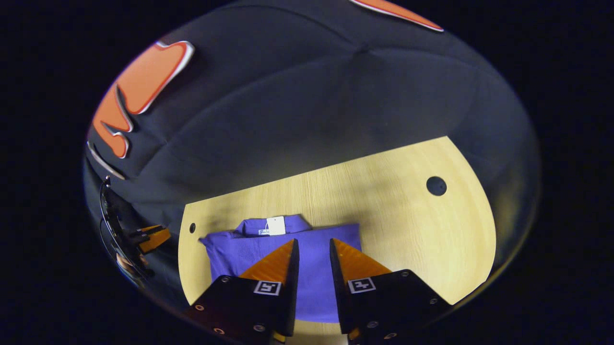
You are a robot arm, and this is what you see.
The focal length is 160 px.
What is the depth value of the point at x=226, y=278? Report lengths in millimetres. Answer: Around 66mm.
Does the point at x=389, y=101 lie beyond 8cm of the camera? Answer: Yes.
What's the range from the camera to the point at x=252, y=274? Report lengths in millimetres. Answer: Around 81mm.
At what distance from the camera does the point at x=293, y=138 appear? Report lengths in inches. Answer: Around 10.1in.
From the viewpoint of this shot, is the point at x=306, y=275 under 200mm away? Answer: No.
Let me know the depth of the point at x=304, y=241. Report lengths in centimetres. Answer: Around 31.0cm.
